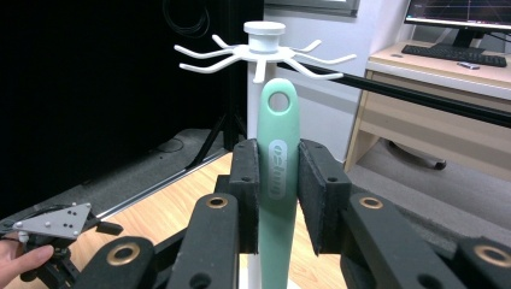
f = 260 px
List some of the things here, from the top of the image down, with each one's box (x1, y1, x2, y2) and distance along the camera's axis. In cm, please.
1. wooden desk: [345, 42, 511, 181]; 114.2 cm
2. black keyboard: [401, 45, 507, 67]; 128.0 cm
3. wooden desk: [7, 154, 346, 289]; 58.3 cm

